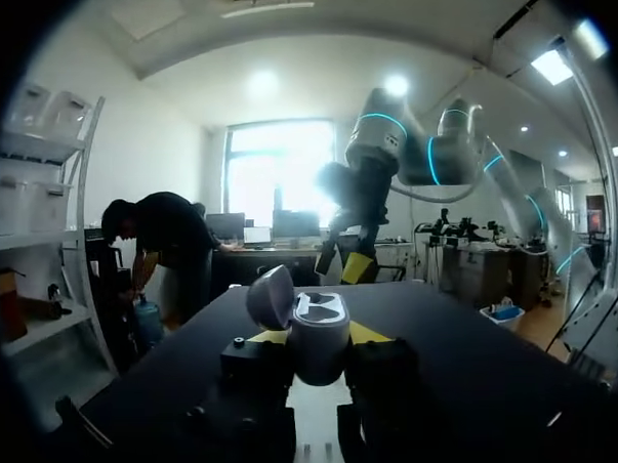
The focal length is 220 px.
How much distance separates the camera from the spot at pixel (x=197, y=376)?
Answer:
22.1 cm
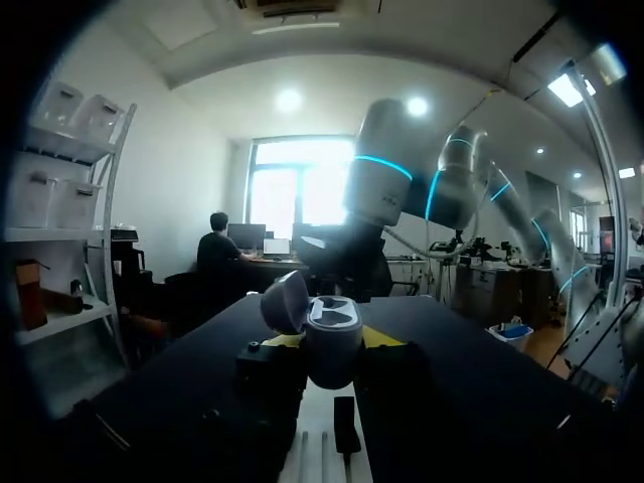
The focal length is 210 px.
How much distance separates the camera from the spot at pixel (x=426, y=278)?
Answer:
252.9 cm
